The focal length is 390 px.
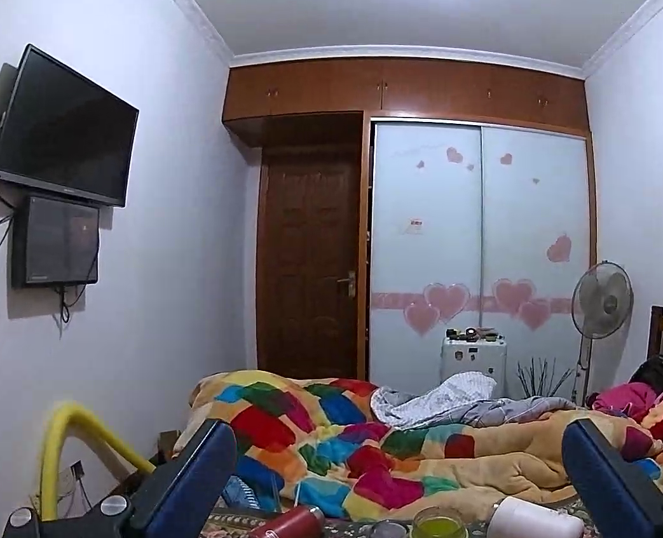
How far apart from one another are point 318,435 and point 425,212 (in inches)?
66.65

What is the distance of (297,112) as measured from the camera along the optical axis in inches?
98.87

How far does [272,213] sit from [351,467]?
100.60 inches

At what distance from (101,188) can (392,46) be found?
6.710 feet

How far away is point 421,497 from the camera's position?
2.498ft

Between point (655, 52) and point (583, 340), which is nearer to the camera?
point (655, 52)

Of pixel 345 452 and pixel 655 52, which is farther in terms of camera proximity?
pixel 655 52

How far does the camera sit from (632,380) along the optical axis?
133.7 cm

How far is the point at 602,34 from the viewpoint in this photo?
165.8cm

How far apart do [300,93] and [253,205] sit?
108.2 centimetres

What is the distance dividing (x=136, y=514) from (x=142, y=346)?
1941mm

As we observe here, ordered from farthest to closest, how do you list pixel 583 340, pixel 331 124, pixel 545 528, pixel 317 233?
1. pixel 317 233
2. pixel 331 124
3. pixel 583 340
4. pixel 545 528

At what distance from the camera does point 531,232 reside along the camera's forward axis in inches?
89.59

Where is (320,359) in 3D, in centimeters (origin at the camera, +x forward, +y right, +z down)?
(314.0, -9.7, 73.6)

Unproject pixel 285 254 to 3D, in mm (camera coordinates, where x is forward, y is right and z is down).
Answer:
(3200, -382, -123)

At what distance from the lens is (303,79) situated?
2.511 metres

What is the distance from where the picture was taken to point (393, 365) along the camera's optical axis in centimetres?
241.8

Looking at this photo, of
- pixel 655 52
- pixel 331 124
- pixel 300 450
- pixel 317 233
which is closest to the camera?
pixel 300 450

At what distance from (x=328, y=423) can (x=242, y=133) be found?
238.2cm

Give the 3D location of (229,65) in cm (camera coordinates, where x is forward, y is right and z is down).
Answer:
(257.4, -81.2, -151.4)

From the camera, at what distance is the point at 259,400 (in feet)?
3.566

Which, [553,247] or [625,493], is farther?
[553,247]

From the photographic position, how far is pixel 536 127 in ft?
7.399
